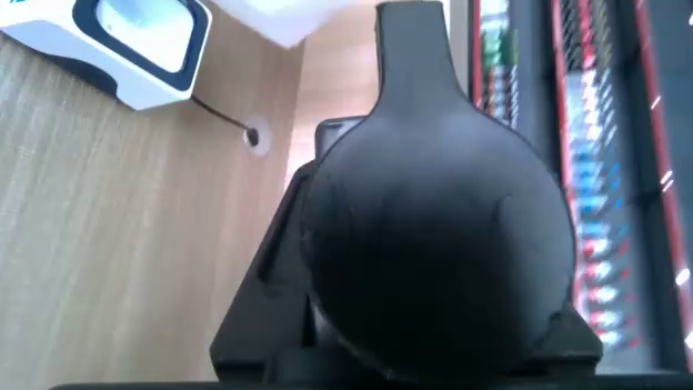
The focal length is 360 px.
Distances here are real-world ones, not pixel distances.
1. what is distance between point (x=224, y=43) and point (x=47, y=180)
25.5 centimeters
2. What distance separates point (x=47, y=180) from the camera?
26.5 centimeters
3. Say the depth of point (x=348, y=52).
57.7 centimeters
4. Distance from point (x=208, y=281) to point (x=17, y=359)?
17.5 centimeters
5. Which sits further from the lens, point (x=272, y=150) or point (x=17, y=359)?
point (x=272, y=150)
